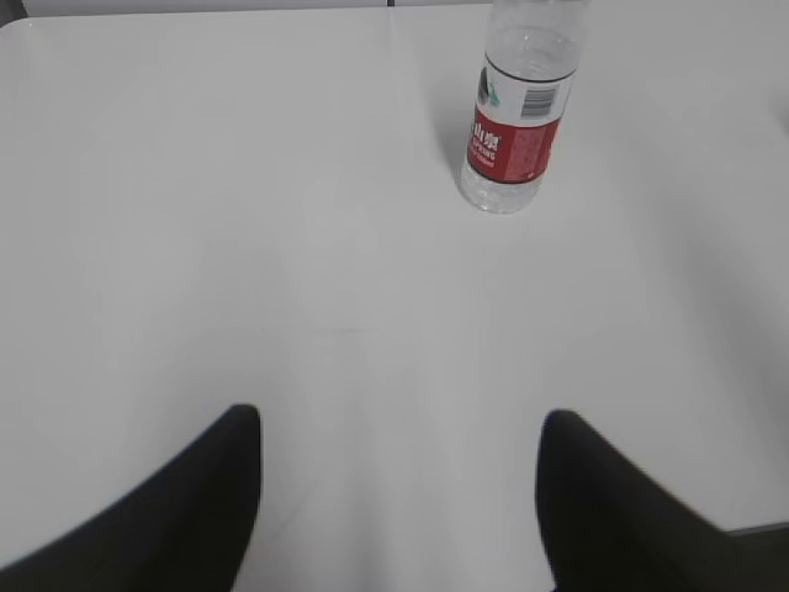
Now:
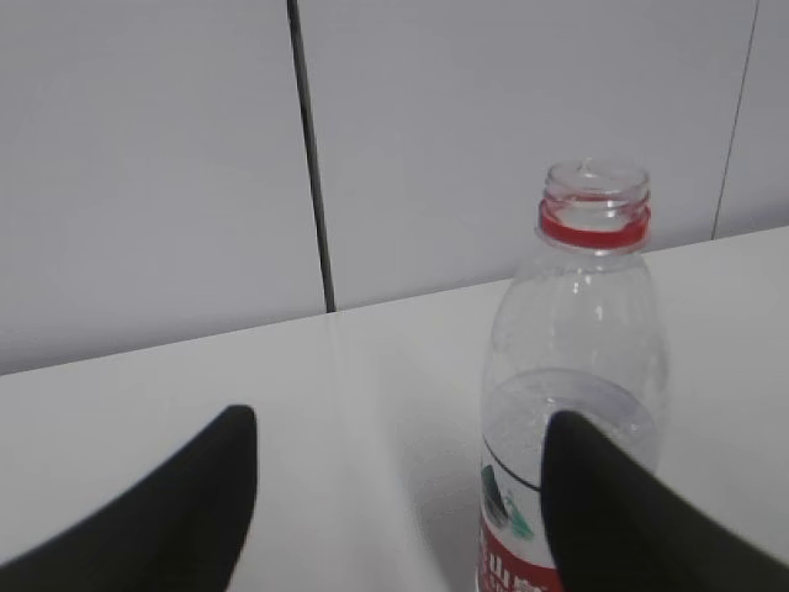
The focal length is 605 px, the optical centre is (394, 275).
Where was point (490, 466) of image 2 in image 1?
[484, 68]
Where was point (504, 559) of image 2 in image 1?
[482, 123]
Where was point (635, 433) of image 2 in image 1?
[563, 51]
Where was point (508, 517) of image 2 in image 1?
[489, 95]
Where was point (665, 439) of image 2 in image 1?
[609, 116]
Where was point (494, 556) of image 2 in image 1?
[478, 124]
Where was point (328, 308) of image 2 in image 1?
[389, 4]
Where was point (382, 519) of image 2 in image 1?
[415, 132]
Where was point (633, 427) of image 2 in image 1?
[562, 47]
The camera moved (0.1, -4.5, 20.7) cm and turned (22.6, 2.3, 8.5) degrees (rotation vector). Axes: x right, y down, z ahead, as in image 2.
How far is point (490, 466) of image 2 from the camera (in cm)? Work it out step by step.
Match in image 1: (484, 68)
Lens distortion: small
Corrected for the turn = (484, 68) rotated by (-22.6, -2.3, -8.5) degrees = (442, 305)
Shift in y = 305 - 466 = -161 px
Pixels from centre = 305 - 275 = 30 px
Depth = (focal length * move down - pixels from centre * move ahead) / shift = (605 * (-4.5) - 30 * 20.7) / (-161) = (-2722.5 - 621) / (-161) = -3343.5 / (-161) = 20.8 cm
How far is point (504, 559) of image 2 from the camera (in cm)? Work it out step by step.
Match in image 1: (482, 123)
Lens distortion: small
Corrected for the turn = (482, 123) rotated by (-22.6, -2.3, -8.5) degrees = (450, 355)
Shift in y = 355 - 559 = -204 px
Pixels from centre = 355 - 275 = 80 px
Depth = (focal length * move down - pixels from centre * move ahead) / shift = (605 * (-4.5) - 80 * 20.7) / (-204) = (-2722.5 - 1656) / (-204) = -4378.5 / (-204) = 21.5 cm
